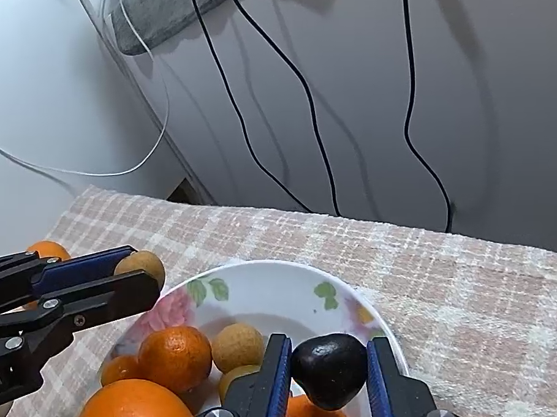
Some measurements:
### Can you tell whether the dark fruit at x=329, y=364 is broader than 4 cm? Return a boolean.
false

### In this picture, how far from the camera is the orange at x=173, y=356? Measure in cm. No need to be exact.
16 cm

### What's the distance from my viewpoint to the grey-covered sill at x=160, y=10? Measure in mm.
355 mm

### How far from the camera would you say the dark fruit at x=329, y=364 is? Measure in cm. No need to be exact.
11 cm

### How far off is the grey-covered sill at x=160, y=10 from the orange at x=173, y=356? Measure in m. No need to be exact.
0.41 m

